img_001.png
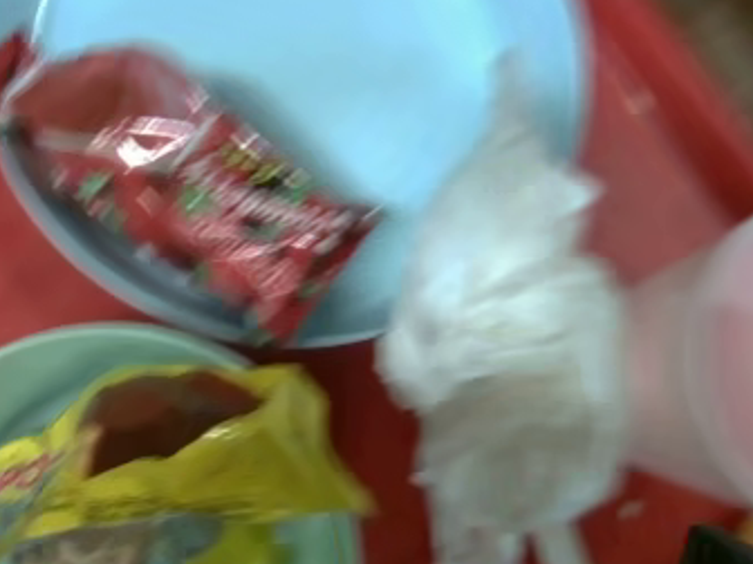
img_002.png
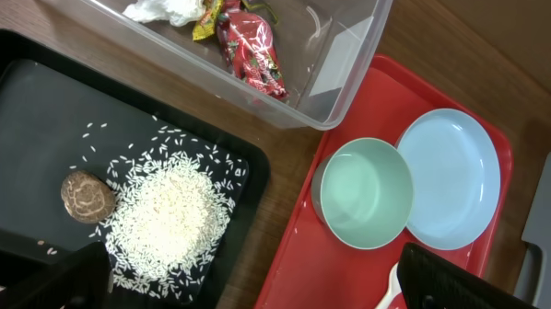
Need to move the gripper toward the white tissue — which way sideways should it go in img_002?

left

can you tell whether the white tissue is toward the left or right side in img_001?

right

